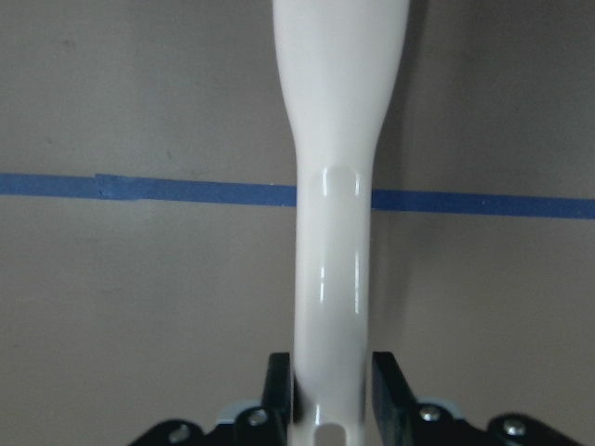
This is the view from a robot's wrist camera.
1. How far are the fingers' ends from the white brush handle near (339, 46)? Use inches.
~4.5 in.
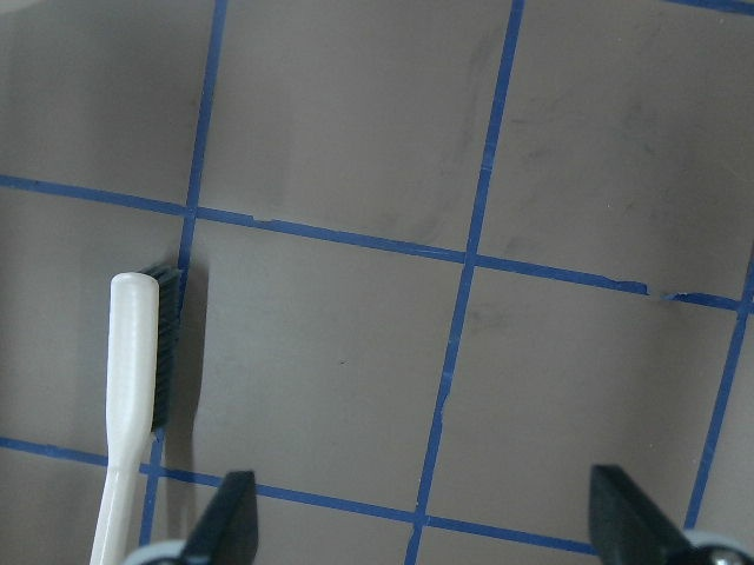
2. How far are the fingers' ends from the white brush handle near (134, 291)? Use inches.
~13.2 in.
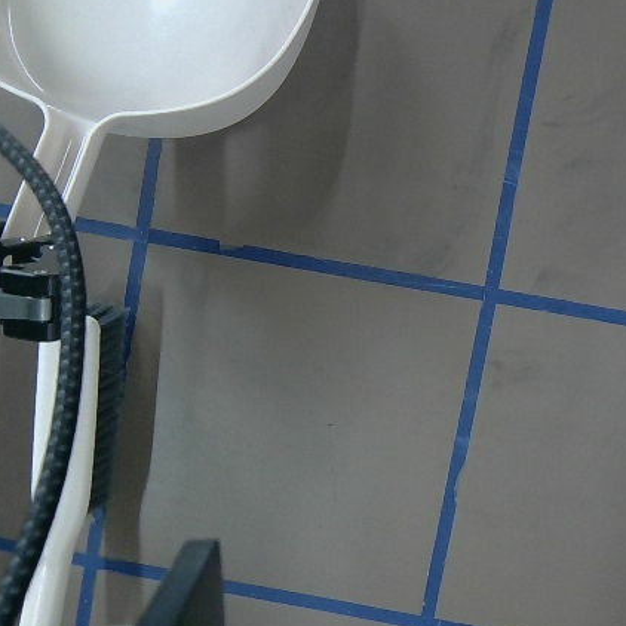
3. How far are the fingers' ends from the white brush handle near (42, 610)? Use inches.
~15.0 in.
